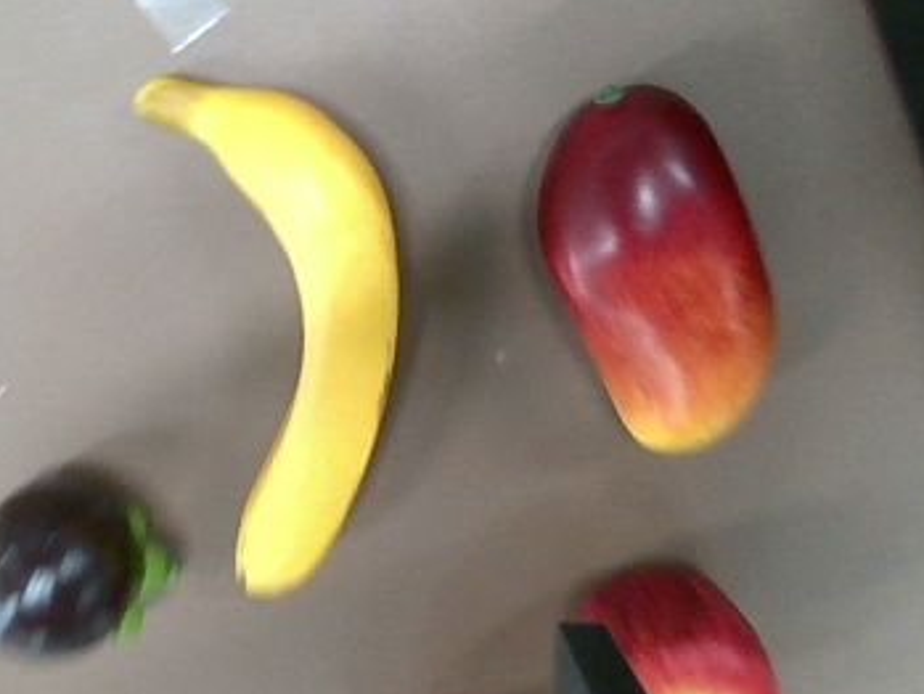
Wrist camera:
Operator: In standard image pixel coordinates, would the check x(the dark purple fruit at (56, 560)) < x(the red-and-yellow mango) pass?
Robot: yes
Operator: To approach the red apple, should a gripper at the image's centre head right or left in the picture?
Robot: right
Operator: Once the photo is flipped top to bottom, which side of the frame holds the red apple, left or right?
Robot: right
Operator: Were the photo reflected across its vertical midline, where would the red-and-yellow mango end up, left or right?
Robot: left
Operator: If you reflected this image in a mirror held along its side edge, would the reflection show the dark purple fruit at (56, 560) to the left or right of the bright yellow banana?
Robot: right
